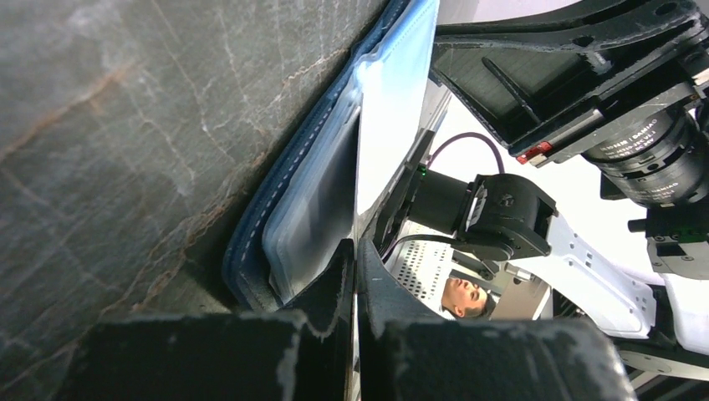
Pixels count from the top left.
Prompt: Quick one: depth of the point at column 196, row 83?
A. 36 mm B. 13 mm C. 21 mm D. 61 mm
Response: D.

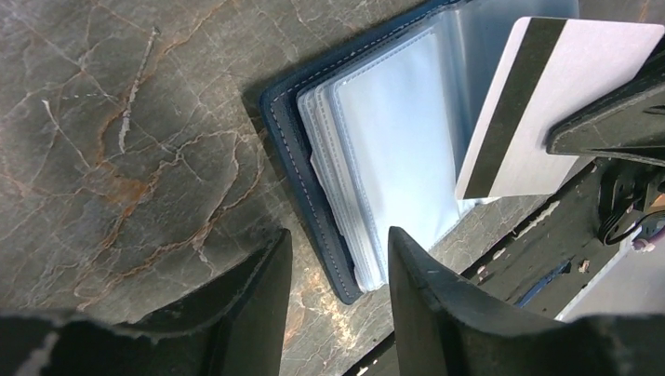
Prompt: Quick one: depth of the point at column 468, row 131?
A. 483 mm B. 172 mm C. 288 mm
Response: B.

